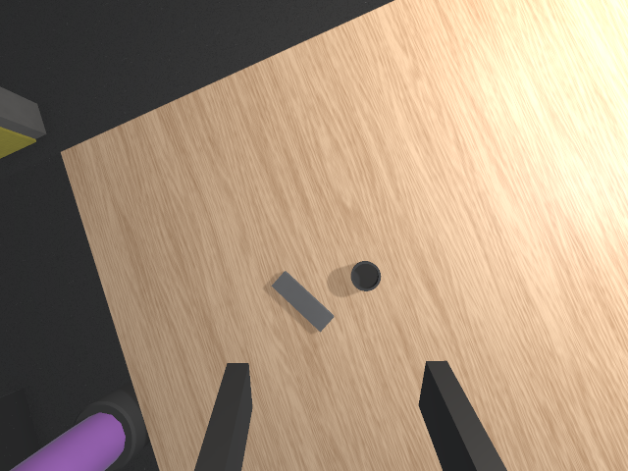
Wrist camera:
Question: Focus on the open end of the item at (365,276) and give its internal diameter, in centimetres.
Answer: 3

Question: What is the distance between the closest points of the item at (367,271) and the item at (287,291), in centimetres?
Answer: 5

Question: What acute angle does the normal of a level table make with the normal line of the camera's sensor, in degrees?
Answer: 8

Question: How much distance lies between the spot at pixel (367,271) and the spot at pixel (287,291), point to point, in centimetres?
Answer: 10

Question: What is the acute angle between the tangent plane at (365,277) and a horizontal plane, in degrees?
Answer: 0

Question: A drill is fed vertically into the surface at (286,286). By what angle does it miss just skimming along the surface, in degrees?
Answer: 90

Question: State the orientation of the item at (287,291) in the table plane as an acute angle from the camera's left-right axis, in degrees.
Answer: 42

